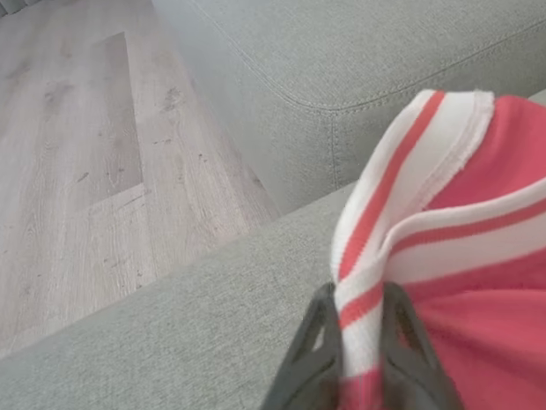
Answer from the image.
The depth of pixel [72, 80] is 176.1 cm.
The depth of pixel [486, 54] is 38.7 cm.
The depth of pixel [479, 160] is 11.1 cm.
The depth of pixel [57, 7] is 282.4 cm.
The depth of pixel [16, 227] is 110.9 cm.
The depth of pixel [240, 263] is 23.7 cm.
